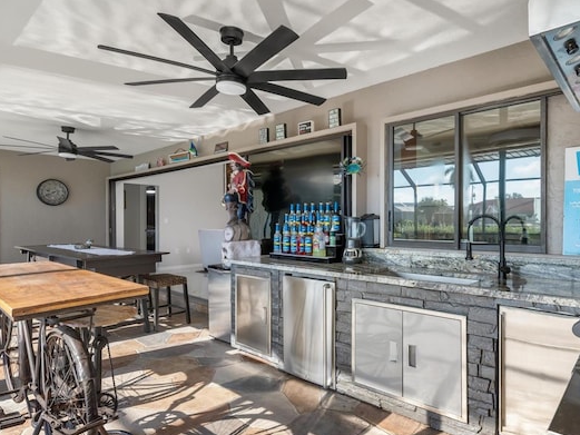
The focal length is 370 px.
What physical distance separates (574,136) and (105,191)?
7.79m

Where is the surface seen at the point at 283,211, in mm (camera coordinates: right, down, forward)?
(-66, -59, 4093)

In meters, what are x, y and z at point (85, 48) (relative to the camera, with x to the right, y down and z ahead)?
(-1.43, -1.18, 2.73)

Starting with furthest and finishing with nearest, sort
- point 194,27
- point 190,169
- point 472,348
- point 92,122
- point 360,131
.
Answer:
point 190,169
point 92,122
point 360,131
point 194,27
point 472,348

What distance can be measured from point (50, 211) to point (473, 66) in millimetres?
7406

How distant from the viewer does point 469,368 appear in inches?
77.7

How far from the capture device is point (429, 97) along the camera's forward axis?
9.48 ft

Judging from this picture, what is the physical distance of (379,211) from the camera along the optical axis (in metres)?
3.20

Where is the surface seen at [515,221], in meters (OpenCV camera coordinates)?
(1.55, 0.03, 2.45)

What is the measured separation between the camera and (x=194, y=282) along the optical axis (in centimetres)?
594

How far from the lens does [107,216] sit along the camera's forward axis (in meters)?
7.72

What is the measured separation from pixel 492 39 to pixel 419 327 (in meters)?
1.93

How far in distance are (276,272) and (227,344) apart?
47.3 inches

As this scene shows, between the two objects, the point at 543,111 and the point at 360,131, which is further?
the point at 360,131

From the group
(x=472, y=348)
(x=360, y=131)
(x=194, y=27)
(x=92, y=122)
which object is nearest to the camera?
(x=472, y=348)

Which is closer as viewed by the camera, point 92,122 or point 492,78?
point 492,78

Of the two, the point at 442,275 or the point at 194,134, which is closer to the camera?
the point at 442,275

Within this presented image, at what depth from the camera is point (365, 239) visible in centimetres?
316

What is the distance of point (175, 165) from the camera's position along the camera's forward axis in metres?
5.70

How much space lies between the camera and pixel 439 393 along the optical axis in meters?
2.10

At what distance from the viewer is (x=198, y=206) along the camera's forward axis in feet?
23.2

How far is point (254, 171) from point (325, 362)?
2.44m

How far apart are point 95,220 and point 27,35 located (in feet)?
18.6
